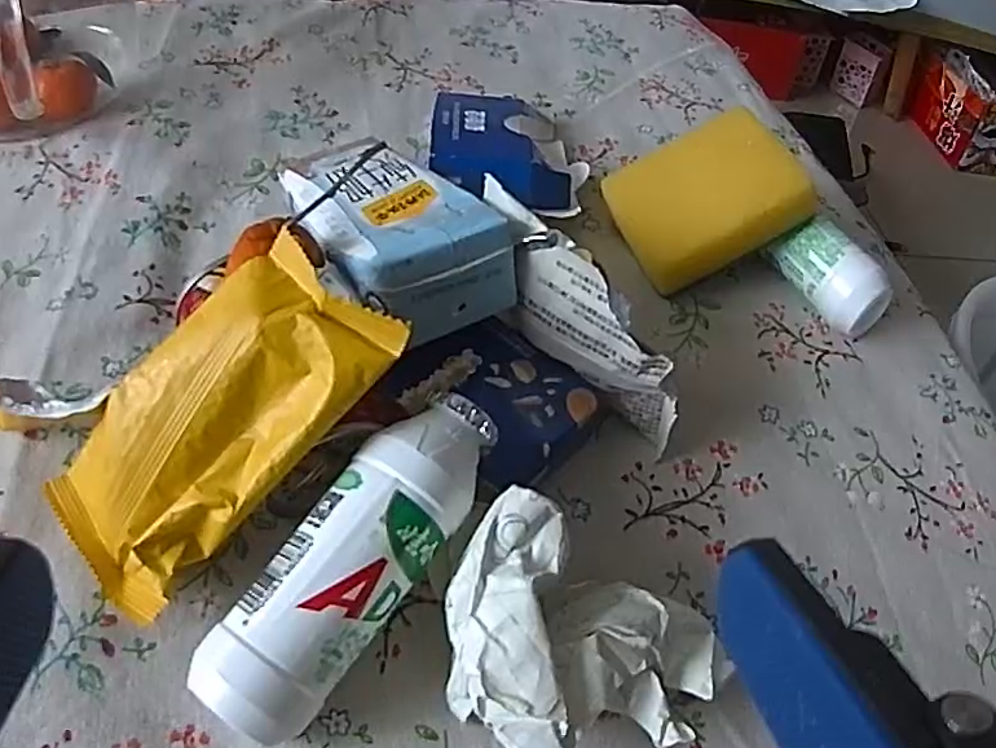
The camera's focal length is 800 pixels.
[request] From this photo, how wide is the small white bottle at [264, 671]? I need it in cm.
[reply] 3.5 centimetres.
[request] what depth is the small white bottle at [264, 671] at
I need it in cm.
[reply] 19.3 centimetres.
[request] Report the depth value at the yellow foil snack wrapper at [270, 360]. I need it in cm.
[reply] 22.4 centimetres.
